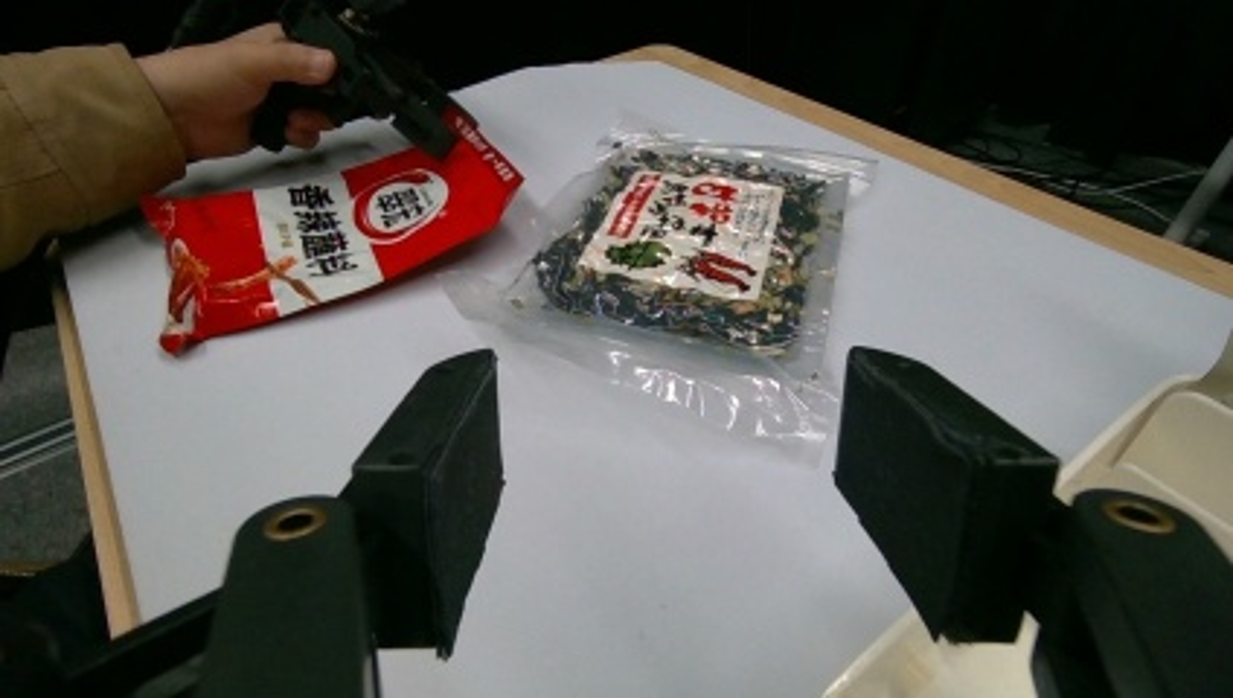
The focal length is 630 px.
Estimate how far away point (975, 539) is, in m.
0.069
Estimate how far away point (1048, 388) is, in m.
0.298
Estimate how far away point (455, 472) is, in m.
0.075
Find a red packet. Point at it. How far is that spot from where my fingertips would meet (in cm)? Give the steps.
Where the fingertips would meet: at (665, 386), depth ≈ 11.2 cm
Red packet: at (274, 248), depth ≈ 37.8 cm
Ahead = object depth - fingertip depth = 37.8 - 11.2 = 26.6 cm
Right of the fingertips ≈ -21.4 cm
Down from the fingertips ≈ -6.7 cm
Total distance = √(ahead² + right² + down²) = √(26.6² + (-21.4)² + (-6.7)²) = 34.8 cm
